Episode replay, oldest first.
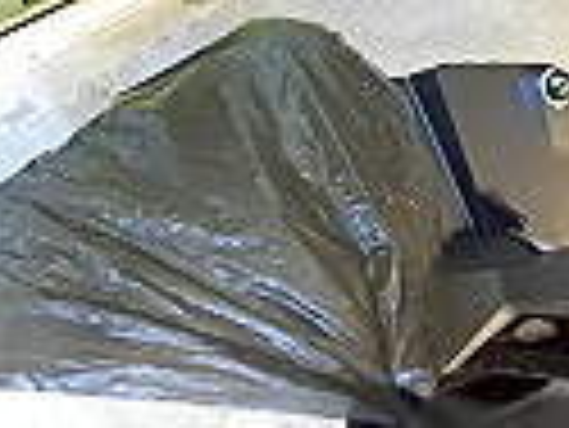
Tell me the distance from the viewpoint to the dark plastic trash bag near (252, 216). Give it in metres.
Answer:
0.172 m.
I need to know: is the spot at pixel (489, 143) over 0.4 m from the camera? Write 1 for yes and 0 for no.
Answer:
1
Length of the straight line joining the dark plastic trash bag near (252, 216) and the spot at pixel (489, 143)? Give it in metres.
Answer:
0.448 m.
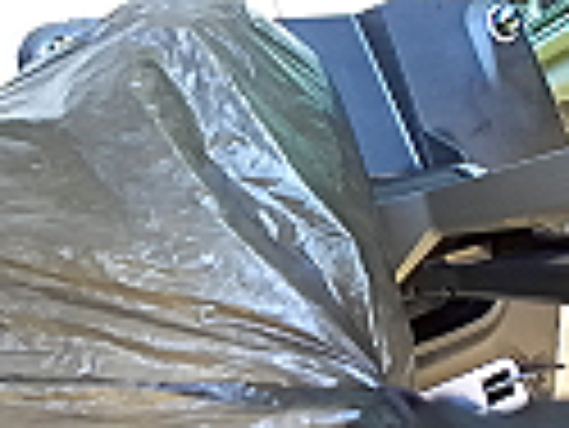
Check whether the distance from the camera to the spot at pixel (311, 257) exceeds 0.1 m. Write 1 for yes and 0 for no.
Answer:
1
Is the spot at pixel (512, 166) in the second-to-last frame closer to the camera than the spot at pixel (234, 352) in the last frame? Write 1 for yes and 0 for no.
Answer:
0
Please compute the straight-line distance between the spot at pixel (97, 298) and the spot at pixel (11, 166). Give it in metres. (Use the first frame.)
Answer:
0.651 m.
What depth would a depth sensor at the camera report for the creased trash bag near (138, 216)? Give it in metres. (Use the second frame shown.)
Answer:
0.137 m.
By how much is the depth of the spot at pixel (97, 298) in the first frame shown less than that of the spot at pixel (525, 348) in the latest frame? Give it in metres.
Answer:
0.302 m.
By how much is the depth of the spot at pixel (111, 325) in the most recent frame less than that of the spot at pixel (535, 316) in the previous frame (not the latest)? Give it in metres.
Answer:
0.162 m.
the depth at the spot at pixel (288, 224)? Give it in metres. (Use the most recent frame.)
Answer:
0.141 m.
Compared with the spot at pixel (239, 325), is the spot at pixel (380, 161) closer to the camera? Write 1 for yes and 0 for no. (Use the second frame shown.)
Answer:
0
